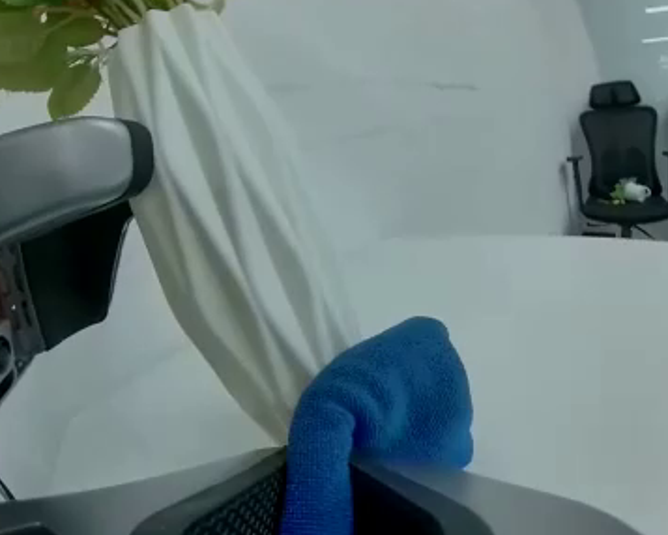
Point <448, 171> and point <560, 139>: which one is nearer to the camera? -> point <448, 171>
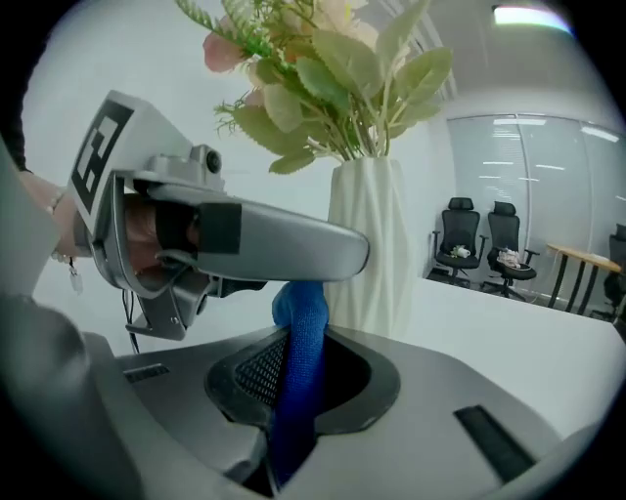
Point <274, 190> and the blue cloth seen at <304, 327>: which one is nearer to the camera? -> blue cloth seen at <304, 327>
